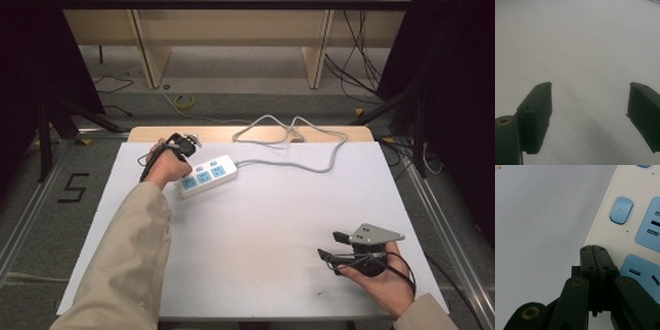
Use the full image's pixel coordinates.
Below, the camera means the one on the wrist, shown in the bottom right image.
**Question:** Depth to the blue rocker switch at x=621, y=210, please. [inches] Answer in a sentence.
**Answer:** The z-distance from the camera to the blue rocker switch at x=621, y=210 is 4.0 in.

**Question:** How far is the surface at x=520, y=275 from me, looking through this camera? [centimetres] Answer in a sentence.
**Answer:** The camera sees the surface at x=520, y=275 at a depth of 15.8 cm.

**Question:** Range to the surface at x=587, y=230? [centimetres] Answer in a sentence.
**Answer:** In camera coordinates, the surface at x=587, y=230 has a depth of 14.0 cm.

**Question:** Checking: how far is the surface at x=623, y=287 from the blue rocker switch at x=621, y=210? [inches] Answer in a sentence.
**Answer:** The Euclidean distance from the surface at x=623, y=287 to the blue rocker switch at x=621, y=210 measures 2.2 in.

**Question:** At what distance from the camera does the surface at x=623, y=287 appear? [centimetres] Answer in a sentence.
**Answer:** In camera coordinates, the surface at x=623, y=287 has a depth of 6.6 cm.

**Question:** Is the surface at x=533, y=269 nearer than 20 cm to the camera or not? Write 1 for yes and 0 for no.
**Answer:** 1

